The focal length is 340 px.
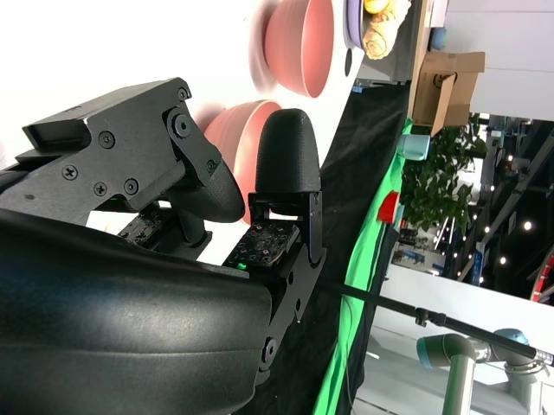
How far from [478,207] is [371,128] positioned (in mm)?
3837

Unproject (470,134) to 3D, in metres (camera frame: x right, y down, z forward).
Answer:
(1.708, -0.676, 3.022)

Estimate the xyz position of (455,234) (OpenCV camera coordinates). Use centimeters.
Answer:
(220.6, 31.0, 424.1)

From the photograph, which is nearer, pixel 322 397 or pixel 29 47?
pixel 29 47

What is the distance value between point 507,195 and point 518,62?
2.914 m

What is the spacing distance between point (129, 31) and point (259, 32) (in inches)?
7.69

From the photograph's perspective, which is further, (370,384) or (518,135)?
(518,135)

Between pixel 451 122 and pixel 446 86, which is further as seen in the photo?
pixel 451 122

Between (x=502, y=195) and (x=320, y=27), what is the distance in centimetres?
446.8

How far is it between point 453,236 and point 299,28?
4497mm

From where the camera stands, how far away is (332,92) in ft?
2.212

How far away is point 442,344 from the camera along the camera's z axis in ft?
4.701

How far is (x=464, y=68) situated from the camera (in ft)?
5.124

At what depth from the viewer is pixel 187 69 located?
11.23 inches

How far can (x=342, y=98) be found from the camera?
2.419ft

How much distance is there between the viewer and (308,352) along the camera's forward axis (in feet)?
2.872

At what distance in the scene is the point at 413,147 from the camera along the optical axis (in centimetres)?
100.7

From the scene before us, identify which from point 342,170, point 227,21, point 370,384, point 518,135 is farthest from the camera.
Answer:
point 518,135

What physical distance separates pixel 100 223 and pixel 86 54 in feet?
0.354

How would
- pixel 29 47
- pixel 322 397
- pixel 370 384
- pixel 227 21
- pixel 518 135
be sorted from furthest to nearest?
pixel 518 135
pixel 370 384
pixel 322 397
pixel 227 21
pixel 29 47

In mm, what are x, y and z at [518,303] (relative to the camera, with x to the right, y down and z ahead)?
(1252, 491, 1762)

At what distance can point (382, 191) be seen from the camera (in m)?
0.947

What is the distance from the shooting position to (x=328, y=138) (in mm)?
717
